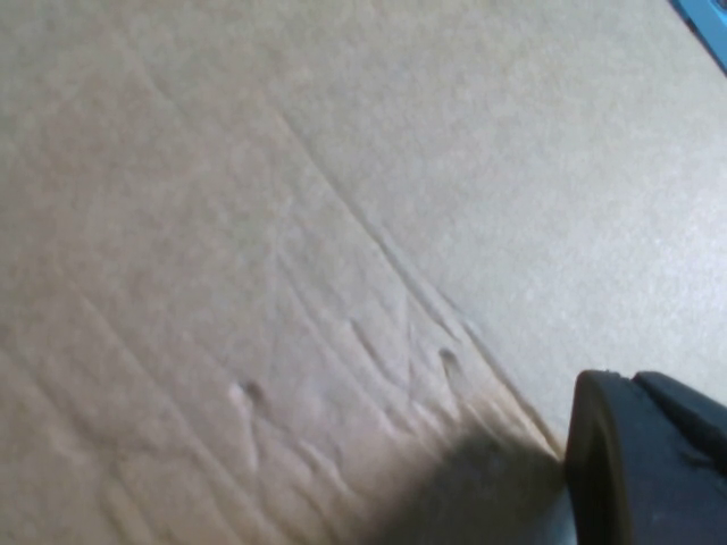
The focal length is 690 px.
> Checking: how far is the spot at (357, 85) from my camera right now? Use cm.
approx. 12.4 centimeters
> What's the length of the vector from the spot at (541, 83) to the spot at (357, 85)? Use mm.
approx. 49 millimeters
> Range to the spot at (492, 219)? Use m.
approx. 0.128 meters
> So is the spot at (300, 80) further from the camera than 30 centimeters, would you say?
nope
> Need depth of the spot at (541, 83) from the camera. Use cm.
approx. 15.1 centimeters
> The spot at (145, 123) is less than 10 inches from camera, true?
yep
